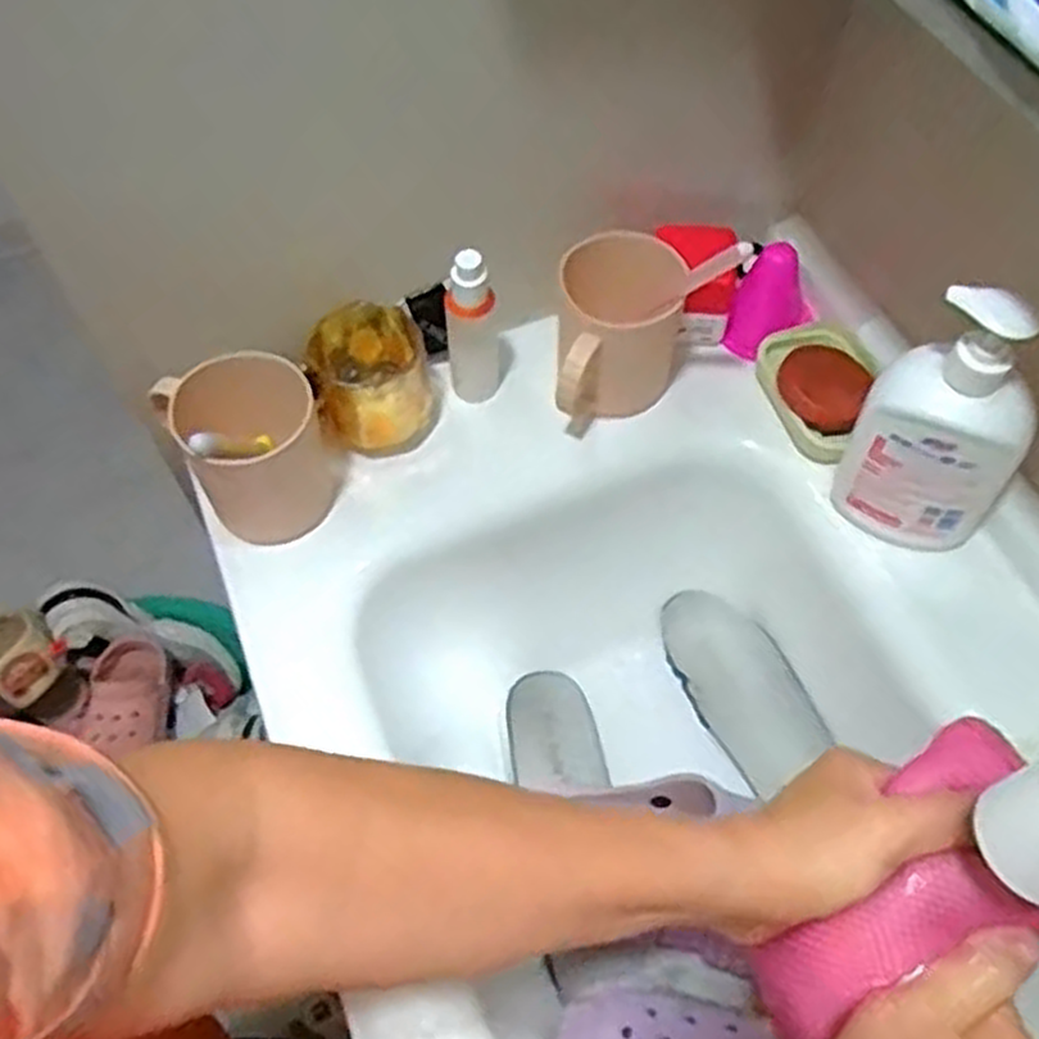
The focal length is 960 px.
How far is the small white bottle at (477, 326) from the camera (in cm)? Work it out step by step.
Edge pixels: (463, 249), (482, 402)
True span ≈ 11.0 cm
Apparent span = √((482 − 463)² + (402 − 249)²) = 154 px
Depth = focal length × true span ÷ apparent span = 960 × 11.0 ÷ 154 = 68.6 cm
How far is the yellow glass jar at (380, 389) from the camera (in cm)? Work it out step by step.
Edge pixels: (371, 302), (371, 456)
True span ≈ 11.0 cm
Apparent span = 456 − 302 = 154 px
Depth = focal length × true span ÷ apparent span = 960 × 11.0 ÷ 154 = 68.6 cm
